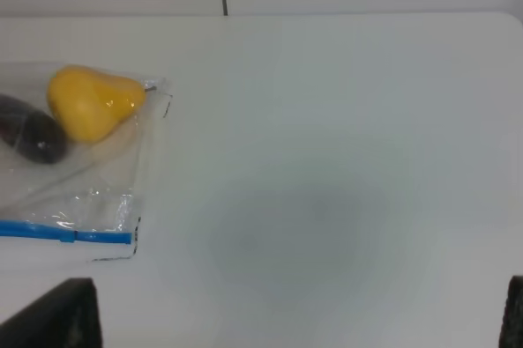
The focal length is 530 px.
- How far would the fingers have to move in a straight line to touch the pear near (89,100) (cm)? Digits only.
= 39.6
